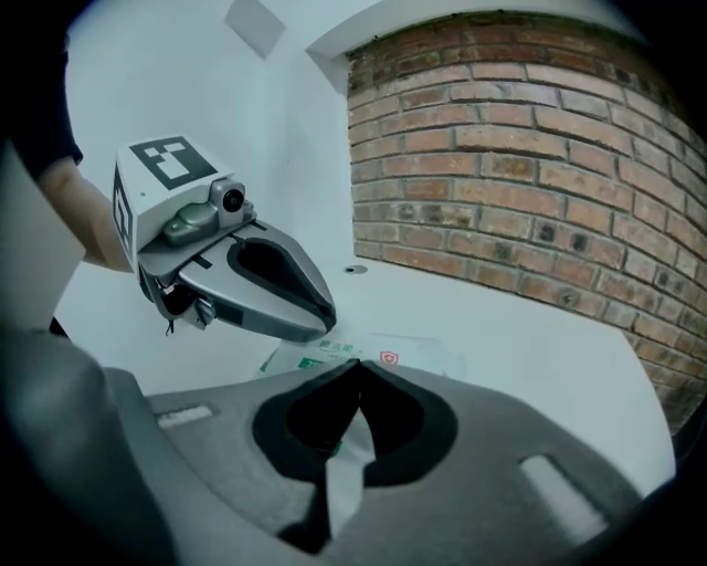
Prompt: Determine whether point (467,179) is positioned farther from the camera than point (372,150).
Response: No.

Prompt: Determine whether point (426,181) is positioned farther from the camera than point (296,213).
Response: No.

Prompt: Determine whether point (287,176) is positioned farther from the camera than point (371,217).
Response: No.

Prompt: Give me the range from the camera to point (232,158). Measure in cm. Digits only.
Response: 33.3

Prompt: How far is point (371,217) from point (287,176) (cm)? Digits only.
Response: 25.9

